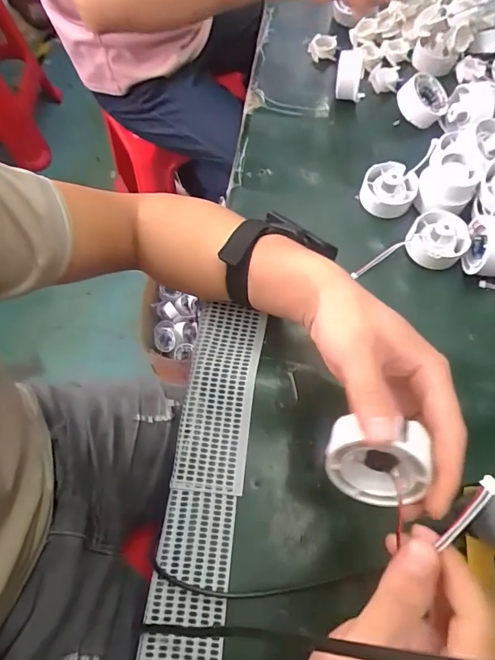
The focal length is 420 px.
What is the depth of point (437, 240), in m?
0.397
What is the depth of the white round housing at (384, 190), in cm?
44.0
